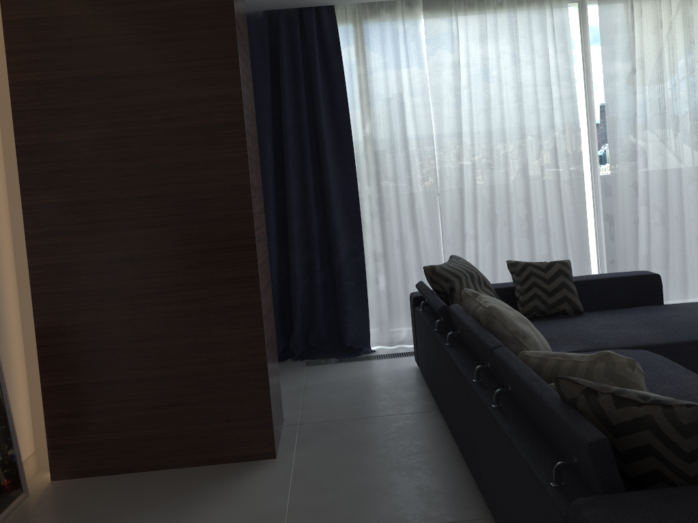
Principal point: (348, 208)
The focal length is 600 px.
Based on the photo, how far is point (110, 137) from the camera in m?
2.74

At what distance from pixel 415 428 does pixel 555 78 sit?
2819 mm

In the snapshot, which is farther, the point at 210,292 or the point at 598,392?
the point at 210,292

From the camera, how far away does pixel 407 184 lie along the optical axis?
14.7 ft

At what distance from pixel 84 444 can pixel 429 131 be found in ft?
9.83

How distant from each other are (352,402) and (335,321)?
3.54 feet

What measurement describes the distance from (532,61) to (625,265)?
1688 mm

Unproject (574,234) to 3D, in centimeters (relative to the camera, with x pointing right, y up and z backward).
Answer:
(171, -20, -457)

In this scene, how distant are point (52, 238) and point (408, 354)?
2544 millimetres

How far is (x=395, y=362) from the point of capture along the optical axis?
13.6ft

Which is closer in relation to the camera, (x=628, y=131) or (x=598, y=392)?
(x=598, y=392)

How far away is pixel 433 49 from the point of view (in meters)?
4.47

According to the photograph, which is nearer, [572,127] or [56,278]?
[56,278]

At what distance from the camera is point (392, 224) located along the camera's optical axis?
14.9 feet

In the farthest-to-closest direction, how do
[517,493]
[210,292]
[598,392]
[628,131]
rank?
[628,131]
[210,292]
[517,493]
[598,392]

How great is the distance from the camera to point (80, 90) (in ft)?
8.96

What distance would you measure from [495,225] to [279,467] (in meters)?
2.49

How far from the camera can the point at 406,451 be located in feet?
9.07

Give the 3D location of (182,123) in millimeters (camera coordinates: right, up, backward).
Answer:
(-761, 385, -2750)

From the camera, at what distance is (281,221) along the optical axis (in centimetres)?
446

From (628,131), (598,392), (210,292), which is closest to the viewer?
(598,392)

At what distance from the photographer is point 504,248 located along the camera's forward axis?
4551 mm

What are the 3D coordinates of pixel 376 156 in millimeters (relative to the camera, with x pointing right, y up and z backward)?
(204, 380, -4440)
